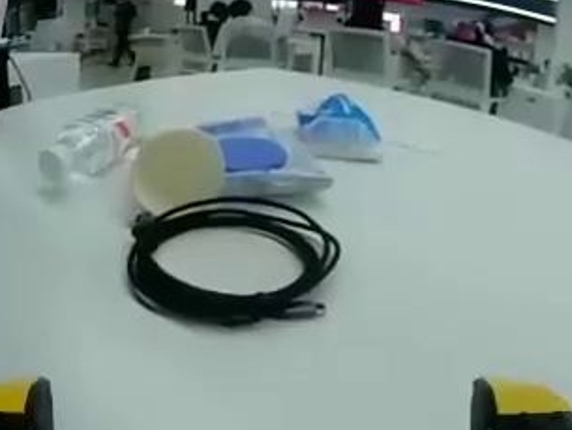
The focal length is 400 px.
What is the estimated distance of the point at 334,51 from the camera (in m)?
2.532

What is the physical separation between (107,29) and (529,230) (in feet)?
17.308

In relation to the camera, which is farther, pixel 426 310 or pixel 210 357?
pixel 426 310

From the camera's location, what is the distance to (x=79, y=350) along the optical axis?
0.586 feet

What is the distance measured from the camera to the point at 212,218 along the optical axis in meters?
0.304

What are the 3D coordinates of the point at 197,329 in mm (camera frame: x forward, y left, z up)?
(207, 47, -63)

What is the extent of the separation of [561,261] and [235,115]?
53.6 centimetres

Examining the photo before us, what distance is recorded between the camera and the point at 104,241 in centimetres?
27.2

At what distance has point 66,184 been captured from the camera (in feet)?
1.152

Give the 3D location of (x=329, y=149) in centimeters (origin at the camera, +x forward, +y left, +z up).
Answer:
(47.3, -5.3, 7.9)

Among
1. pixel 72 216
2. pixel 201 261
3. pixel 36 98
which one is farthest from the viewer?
pixel 36 98

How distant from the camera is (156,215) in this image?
30.1 centimetres

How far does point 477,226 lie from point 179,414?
1.045ft

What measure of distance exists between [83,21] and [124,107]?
498.9 centimetres

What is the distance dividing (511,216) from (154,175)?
364 mm

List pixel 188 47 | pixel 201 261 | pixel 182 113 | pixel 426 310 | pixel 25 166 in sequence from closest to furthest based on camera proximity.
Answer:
pixel 426 310, pixel 201 261, pixel 25 166, pixel 182 113, pixel 188 47

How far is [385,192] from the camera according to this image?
40.9cm

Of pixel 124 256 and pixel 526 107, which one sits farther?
pixel 526 107

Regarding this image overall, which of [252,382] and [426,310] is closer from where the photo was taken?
[252,382]

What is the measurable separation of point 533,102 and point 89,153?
315.2 cm

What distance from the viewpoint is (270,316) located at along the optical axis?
0.220 m

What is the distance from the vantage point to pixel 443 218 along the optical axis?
1.196 ft

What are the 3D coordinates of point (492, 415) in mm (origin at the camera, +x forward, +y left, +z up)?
(84, -54, -52)
